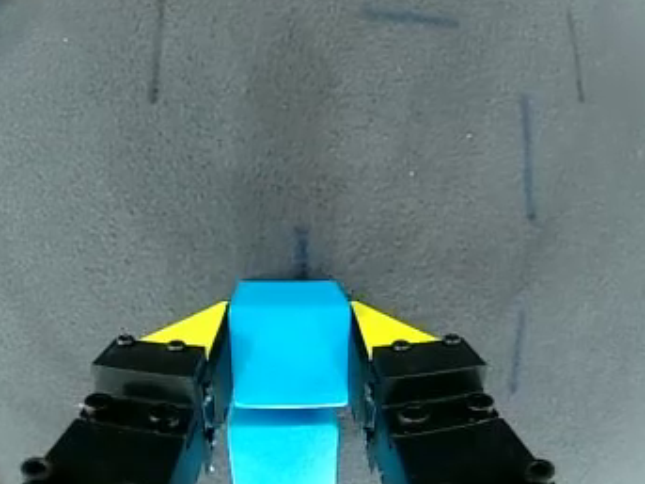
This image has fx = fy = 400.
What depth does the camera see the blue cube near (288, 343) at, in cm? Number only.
9.7
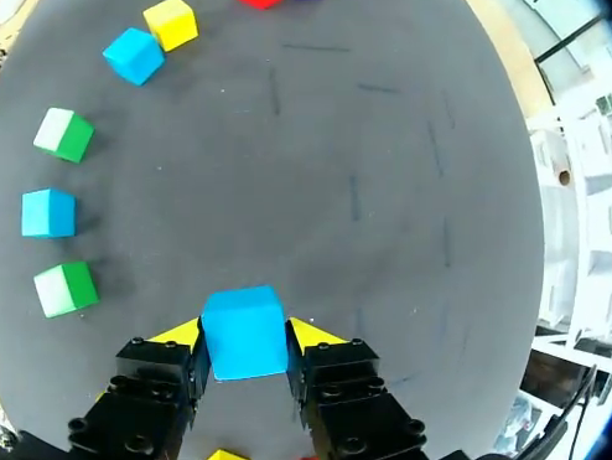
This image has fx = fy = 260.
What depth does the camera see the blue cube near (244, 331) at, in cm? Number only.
8.9
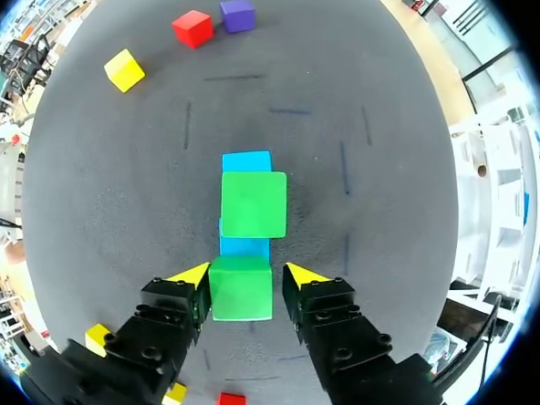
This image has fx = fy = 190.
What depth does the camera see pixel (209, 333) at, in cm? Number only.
13.8
